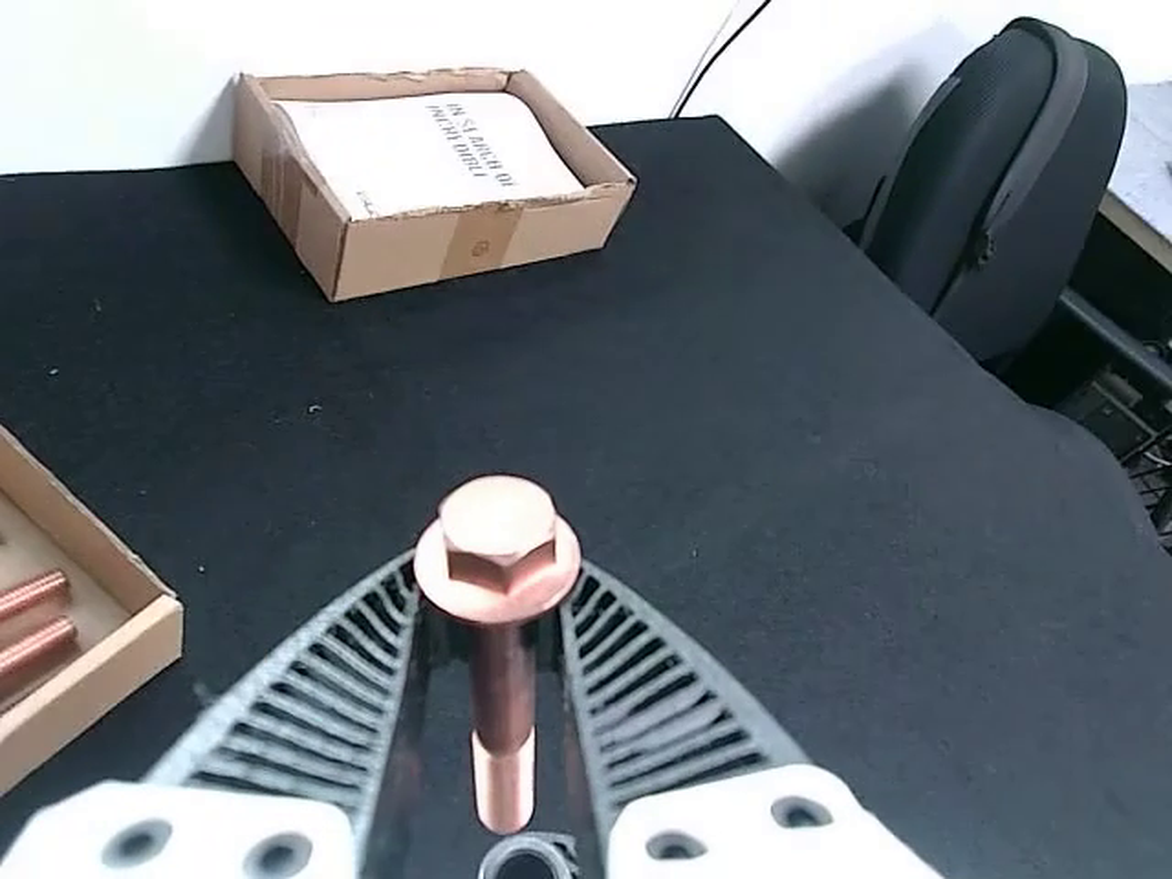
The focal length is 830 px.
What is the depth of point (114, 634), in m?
0.249
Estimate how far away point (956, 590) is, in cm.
44.8
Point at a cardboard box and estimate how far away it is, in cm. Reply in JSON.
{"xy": [359, 257], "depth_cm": 39.0}
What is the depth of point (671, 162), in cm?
64.1
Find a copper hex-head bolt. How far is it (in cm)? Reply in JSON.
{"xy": [499, 559], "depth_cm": 10.5}
